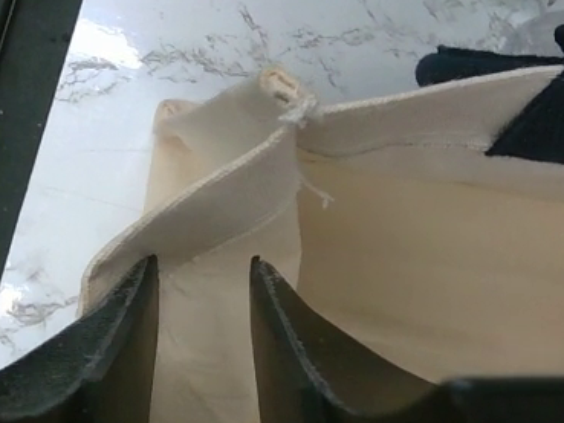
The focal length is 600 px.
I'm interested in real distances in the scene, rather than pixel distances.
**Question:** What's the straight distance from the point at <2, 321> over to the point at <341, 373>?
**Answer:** 29.3 cm

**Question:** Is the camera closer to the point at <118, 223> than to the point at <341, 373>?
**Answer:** no

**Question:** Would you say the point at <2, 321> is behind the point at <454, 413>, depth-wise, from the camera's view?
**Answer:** yes

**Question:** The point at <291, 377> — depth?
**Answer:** 8.6 cm

